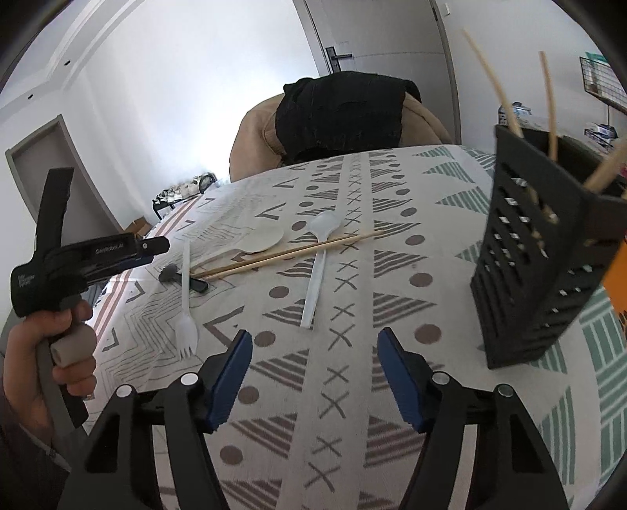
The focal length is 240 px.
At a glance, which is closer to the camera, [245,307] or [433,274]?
[433,274]

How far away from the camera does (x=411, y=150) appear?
36.9 cm

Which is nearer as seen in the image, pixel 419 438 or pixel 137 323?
pixel 419 438

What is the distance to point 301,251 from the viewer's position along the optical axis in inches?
9.16

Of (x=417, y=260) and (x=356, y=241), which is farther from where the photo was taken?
(x=356, y=241)

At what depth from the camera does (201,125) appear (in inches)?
56.58

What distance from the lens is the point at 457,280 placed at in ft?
0.538

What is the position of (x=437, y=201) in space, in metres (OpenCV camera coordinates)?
(0.139, -0.075, 0.237)

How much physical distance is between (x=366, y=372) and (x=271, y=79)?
66.78 inches

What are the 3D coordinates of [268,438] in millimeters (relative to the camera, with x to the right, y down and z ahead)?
(-28, 106, 122)

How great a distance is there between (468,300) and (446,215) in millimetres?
107

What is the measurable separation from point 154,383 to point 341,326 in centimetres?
18.0

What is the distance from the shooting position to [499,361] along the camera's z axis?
10.4cm

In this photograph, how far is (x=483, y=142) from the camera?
3.242 ft

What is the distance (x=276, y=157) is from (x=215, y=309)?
40.7 cm

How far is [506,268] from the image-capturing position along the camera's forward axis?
98mm

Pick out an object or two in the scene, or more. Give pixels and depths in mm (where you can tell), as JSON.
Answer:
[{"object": "tan beanbag", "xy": [254, 144], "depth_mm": 491}, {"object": "black slotted utensil holder", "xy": [548, 266]}, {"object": "black garment", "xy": [340, 114], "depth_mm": 420}]

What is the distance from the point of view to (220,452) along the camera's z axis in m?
0.119
